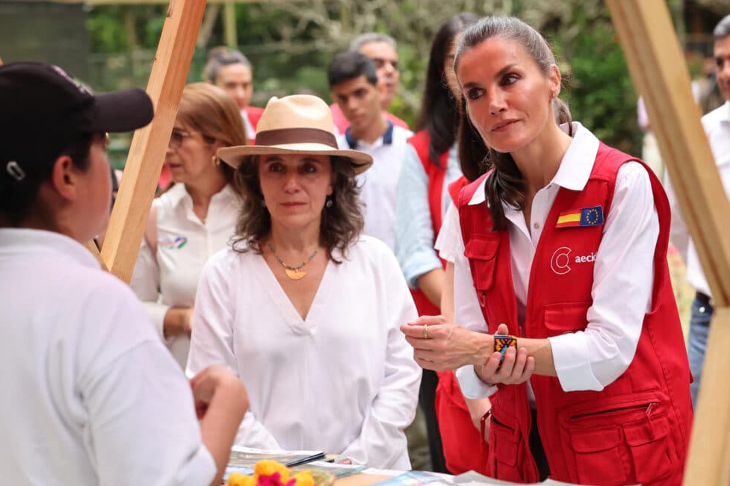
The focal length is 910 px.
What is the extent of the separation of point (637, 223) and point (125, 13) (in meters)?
18.8

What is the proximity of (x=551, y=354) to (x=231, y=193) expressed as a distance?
1.98 meters

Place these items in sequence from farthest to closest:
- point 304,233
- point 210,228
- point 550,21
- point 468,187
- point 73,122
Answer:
point 550,21 > point 210,228 > point 304,233 > point 468,187 > point 73,122

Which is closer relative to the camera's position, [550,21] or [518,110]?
[518,110]

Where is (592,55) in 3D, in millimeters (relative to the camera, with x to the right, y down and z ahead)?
(3202, -2644, 12900)

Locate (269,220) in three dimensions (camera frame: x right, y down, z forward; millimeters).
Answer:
(-315, -74, 3010)

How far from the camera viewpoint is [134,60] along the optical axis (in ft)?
38.1

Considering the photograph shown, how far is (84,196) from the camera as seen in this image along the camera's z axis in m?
1.48

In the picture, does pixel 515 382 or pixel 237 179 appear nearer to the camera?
pixel 515 382

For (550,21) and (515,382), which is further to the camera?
(550,21)

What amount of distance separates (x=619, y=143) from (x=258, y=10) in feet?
26.9

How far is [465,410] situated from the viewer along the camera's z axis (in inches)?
113

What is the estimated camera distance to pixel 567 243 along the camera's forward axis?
2145 millimetres

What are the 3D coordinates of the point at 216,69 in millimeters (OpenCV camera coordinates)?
(-1077, -1256, 6628)

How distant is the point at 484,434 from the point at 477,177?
820 millimetres

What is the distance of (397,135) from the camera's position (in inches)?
179

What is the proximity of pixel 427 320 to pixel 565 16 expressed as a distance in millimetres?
12385

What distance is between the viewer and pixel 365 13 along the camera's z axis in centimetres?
1415

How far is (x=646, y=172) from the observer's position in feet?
7.02

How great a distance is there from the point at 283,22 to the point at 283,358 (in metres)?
14.8

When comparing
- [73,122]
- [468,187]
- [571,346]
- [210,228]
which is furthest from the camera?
[210,228]

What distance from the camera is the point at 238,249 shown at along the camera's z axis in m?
2.89

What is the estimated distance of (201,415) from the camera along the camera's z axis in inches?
64.3
